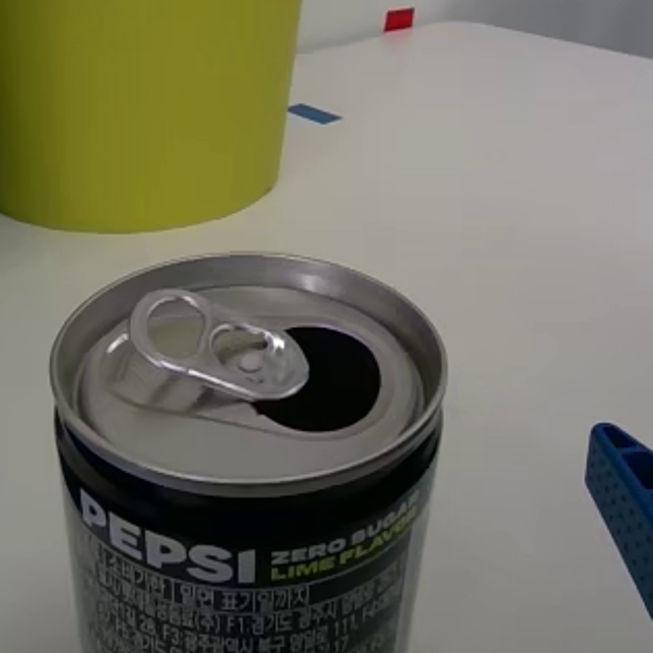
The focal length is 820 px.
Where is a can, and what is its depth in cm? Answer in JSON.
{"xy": [245, 494], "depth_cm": 8.8}
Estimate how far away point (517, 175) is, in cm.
44.5
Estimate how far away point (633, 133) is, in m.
0.512
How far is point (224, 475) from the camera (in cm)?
8.9
